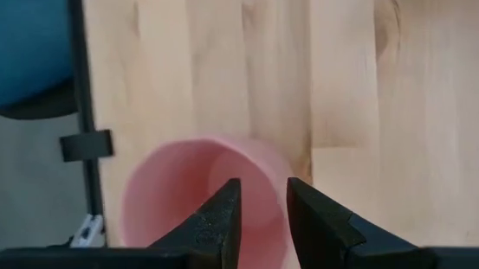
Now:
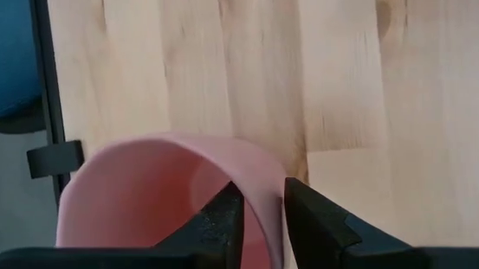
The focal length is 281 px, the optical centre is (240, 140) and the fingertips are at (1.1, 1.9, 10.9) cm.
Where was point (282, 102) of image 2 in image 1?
[293, 104]
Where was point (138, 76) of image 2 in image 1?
[166, 76]
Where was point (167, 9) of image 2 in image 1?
[195, 20]
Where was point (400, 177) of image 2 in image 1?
[387, 173]
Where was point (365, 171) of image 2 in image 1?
[359, 166]
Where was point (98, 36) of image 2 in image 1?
[131, 39]
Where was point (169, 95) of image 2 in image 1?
[194, 94]
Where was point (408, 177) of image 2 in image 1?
[393, 173]
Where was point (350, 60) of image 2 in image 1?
[351, 74]
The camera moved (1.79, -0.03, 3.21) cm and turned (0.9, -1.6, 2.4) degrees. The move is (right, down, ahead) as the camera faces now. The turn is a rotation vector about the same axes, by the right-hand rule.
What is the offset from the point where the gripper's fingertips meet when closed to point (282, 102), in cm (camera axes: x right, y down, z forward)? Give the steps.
Same point in image 1: (293, 104)
Lens distortion: small
Corrected for the turn = (293, 104) rotated by (-0.9, 1.6, -2.4) degrees = (300, 106)
Parallax in x = 300 - 282 = 18 px
Pixels from centre = 300 - 240 = 60 px
Depth = (focal length * move right - pixels from centre * move ahead) / parallax = (281 * 1.79 - 60 * 3.21) / 18 = (502.99 - 192.6) / 18 = 310.39 / 18 = 17.2 cm
Right of the camera = (x - centre x) * depth / focal length = (282 - 240) * 17.2 / 281 = 2.6 cm
Down from the camera = (y - centre y) * depth / focal length = (102 - 140) * 17.2 / 281 = -2.3 cm
From the fingertips = (right, down, depth) - fingertips = (2.6, -2.3, 17.2) - (1.1, 1.9, 10.9) = (1.5, -4.2, 6.3) cm
Is that point where the fingertips would close? no
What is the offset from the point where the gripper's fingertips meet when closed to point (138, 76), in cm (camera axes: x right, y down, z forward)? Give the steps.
Same point in image 1: (166, 76)
Lens distortion: small
Corrected for the turn = (166, 76) rotated by (-0.9, 1.6, -2.4) degrees = (172, 84)
Parallax in x = 172 - 138 = 34 px
Pixels from centre = 172 - 240 = -68 px
Depth = (focal length * move right - pixels from centre * move ahead) / parallax = (281 * 1.79 - (-68) * 3.21) / 34 = (502.99 - (-218.28)) / 34 = 721.27 / 34 = 21.2 cm
Right of the camera = (x - centre x) * depth / focal length = (138 - 240) * 21.2 / 281 = -7.7 cm
Down from the camera = (y - centre y) * depth / focal length = (76 - 140) * 21.2 / 281 = -4.8 cm
From the fingertips = (right, down, depth) - fingertips = (-7.7, -4.8, 21.2) - (1.1, 1.9, 10.9) = (-8.8, -6.7, 10.3) cm
Is that point where the fingertips would close? no
